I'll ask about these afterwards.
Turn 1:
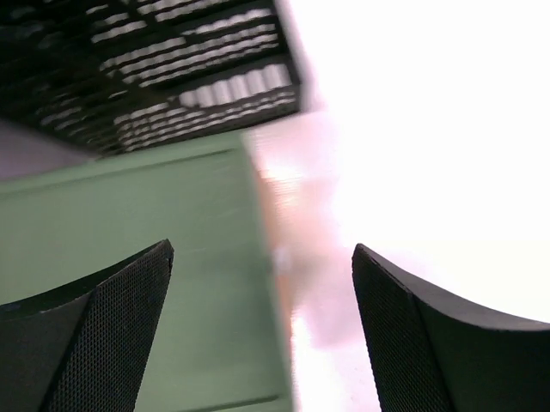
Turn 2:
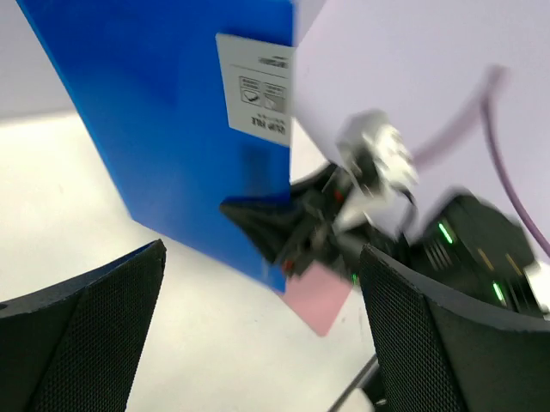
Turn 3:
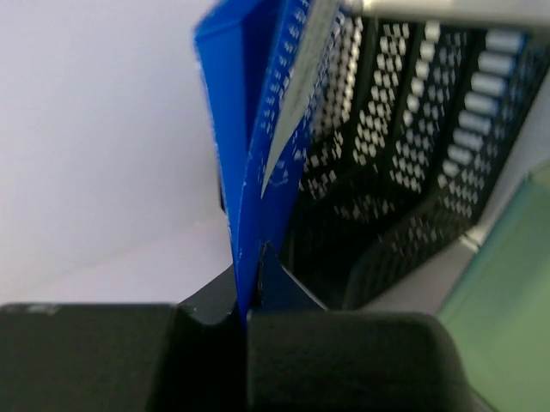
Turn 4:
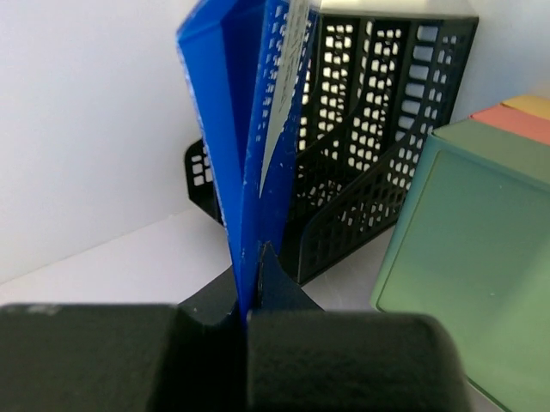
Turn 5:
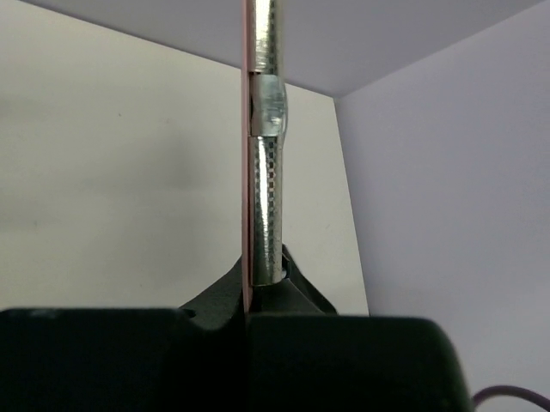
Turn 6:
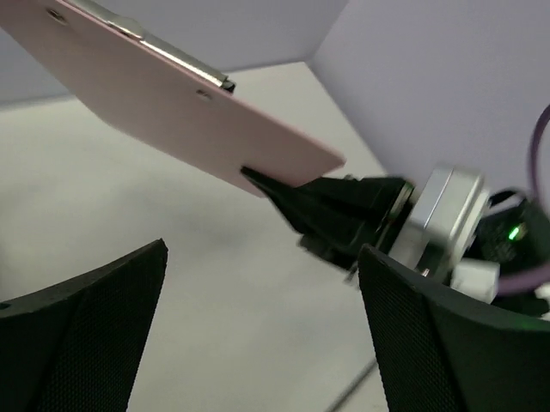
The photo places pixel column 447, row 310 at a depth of 3.0in.
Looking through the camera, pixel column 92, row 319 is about 3.6in away.
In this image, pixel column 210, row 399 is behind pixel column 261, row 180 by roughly 8.5in.
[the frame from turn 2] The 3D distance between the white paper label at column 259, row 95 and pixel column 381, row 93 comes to 25.9in.
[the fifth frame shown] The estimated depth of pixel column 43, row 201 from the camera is 17.4in.
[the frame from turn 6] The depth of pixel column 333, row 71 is 37.9in.
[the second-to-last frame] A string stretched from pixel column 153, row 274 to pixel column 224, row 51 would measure 17.6in.
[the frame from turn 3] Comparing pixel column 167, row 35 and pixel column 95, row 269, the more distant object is pixel column 95, row 269.
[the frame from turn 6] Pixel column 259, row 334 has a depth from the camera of 22.1in.
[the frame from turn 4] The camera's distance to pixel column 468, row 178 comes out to 9.7in.
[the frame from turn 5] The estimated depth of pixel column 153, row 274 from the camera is 20.8in.
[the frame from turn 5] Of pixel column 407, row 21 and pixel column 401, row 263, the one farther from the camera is pixel column 401, row 263.
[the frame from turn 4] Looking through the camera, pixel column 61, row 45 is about 14.0in away.
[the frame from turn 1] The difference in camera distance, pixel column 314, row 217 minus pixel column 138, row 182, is 8.3in.
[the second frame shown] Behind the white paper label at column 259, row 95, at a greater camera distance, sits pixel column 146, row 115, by 2.9in.
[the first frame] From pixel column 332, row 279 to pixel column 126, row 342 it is 14.0in.
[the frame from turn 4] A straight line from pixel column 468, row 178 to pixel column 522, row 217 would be 1.7in long.
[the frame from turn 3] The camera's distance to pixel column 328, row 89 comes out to 20.2in.
